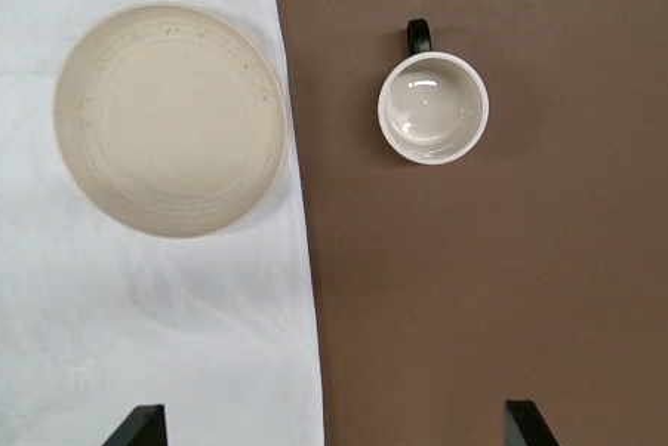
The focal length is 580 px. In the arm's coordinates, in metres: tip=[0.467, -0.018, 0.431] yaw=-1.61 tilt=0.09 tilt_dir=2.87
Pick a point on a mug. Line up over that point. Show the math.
Mug: at (434, 98)
Going straight down, the gripper lands at: (367, 175)
Error right in the image ≈ 0.068 m
Error up in the image ≈ 0.077 m
Image right, in the arm's axes = (cos(yaw), sin(yaw)) = (cos(-1.61), sin(-1.61)) = (-0.039, -0.999)
Image up, in the arm's axes = (-sin(yaw), cos(yaw)) = (0.999, -0.039)
Move = error right · image right + error up · image up = 0.068 · (-0.039, -0.999) + 0.077 · (0.999, -0.039) = (0.074, -0.071) m
Goal = tip + move = (0.467, -0.018) + (0.074, -0.071) = (0.541, -0.089) m
Length of the move = √(0.074² + (-0.071)²) = 0.103 m
Lined up already (within 0.02 m)? 0.103 ≥ 0.02, so no
